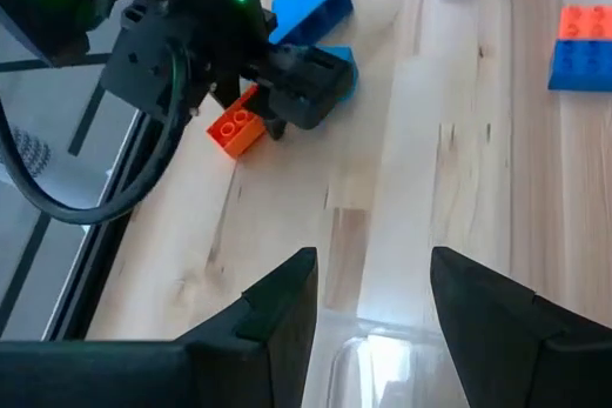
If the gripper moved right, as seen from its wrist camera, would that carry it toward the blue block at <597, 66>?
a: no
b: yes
b
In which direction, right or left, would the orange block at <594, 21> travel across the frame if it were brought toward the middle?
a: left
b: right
a
